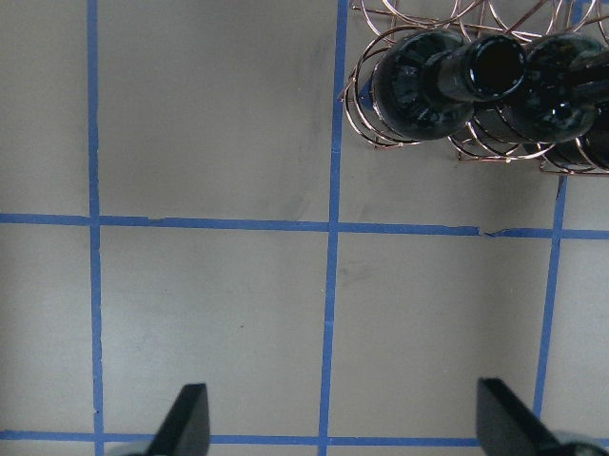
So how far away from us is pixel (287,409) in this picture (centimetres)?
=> about 48.1 cm
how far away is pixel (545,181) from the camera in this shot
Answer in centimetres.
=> about 45.6 cm
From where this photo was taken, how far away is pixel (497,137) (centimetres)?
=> about 33.2 cm
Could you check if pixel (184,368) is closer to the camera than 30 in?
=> yep
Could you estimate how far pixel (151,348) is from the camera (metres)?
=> about 0.468 m
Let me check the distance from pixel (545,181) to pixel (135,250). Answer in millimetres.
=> about 431 mm
